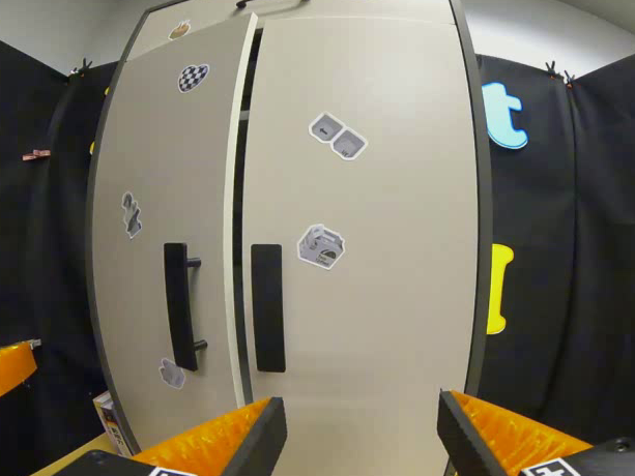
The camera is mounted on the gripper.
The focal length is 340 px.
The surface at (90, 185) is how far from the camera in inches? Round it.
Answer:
17 in
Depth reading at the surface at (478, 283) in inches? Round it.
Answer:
12 in
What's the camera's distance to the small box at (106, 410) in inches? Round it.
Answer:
24 in
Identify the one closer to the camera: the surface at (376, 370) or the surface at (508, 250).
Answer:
the surface at (376, 370)
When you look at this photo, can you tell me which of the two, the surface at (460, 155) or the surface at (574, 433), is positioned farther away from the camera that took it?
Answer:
the surface at (574, 433)
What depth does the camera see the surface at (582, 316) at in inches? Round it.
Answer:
33 in
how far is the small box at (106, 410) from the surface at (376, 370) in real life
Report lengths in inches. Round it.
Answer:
29 in
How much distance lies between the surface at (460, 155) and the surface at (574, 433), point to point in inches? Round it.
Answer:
48 in
